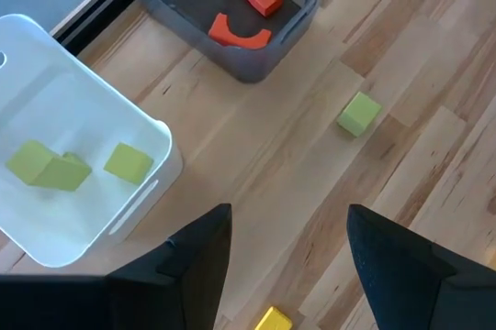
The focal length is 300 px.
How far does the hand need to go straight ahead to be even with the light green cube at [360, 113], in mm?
211mm
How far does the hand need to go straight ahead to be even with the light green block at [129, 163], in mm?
171mm
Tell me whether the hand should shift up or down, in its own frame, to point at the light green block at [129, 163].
down
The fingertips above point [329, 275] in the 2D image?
yes
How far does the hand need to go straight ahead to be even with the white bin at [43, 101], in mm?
224mm
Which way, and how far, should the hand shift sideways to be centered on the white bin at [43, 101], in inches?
left: 9.9in
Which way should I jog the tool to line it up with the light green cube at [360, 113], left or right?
right
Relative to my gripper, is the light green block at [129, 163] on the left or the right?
left
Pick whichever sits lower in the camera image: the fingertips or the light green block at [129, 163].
the fingertips
